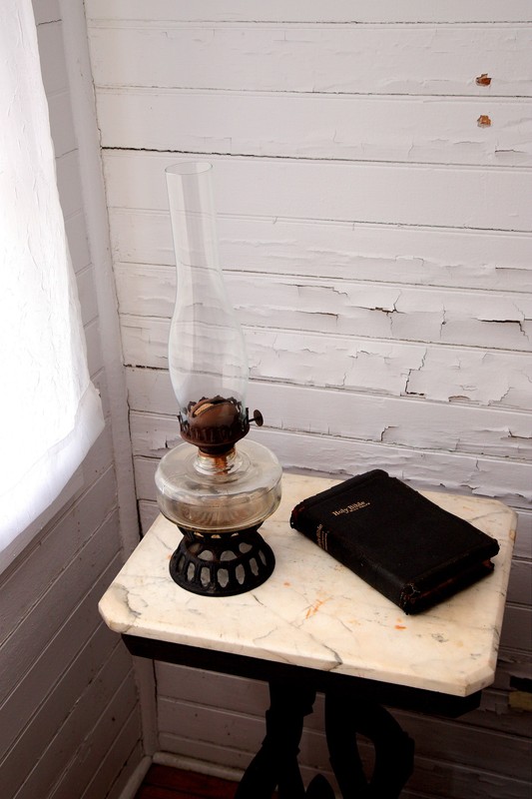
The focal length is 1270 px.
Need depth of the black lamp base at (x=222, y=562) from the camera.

50.9 in

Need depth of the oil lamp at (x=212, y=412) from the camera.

49.2 in

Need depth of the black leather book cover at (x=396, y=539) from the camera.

51.7 in

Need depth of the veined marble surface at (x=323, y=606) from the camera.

50.4 in

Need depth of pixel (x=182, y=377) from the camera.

49.8 in

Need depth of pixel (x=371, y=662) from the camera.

47.7 in

